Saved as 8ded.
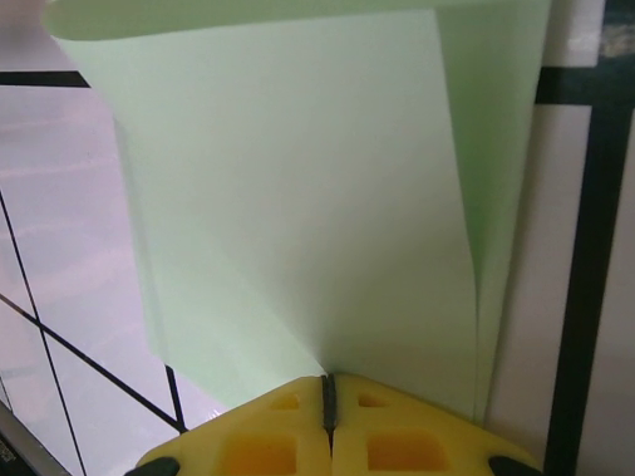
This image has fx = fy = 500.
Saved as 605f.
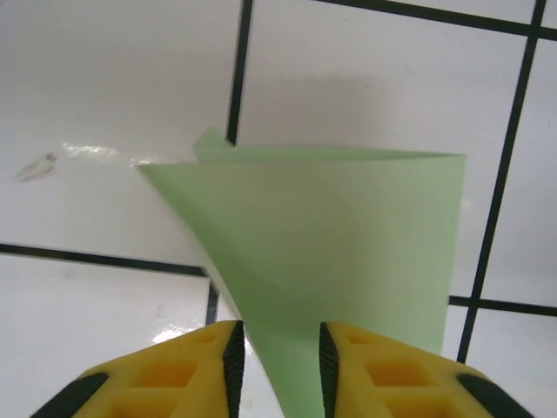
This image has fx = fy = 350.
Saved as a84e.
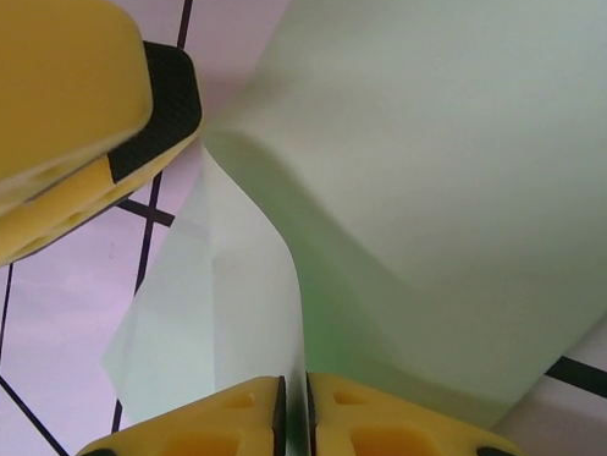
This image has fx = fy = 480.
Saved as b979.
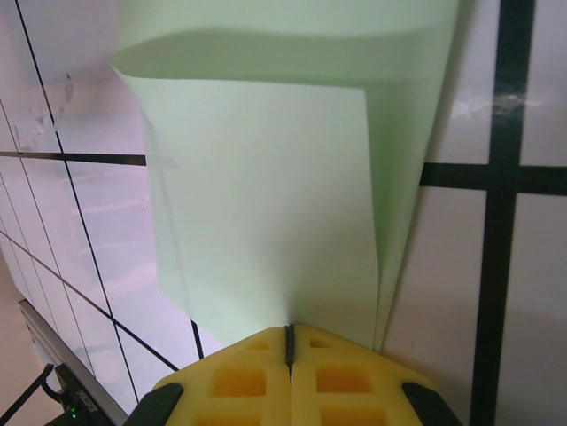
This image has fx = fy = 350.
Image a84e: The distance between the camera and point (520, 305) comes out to eighty-four millimetres.
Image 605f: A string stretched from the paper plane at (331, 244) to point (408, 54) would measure seventy-one millimetres.
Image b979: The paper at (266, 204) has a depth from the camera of eighty-six millimetres.
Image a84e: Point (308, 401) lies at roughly eighty-two millimetres from the camera.
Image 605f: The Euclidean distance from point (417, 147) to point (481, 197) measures thirty-one millimetres.
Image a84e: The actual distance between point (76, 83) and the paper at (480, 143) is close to sixty-eight millimetres.
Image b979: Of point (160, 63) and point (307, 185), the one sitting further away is point (160, 63).
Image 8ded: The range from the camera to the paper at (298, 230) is eighty-seven millimetres.
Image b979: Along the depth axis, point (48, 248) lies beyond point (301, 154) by two hundred four millimetres.
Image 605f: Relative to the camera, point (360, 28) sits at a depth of one hundred sixteen millimetres.
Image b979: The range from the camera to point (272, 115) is seventy-five millimetres.
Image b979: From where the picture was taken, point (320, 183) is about seventy-two millimetres away.
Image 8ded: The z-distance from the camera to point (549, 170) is fifty-seven millimetres.
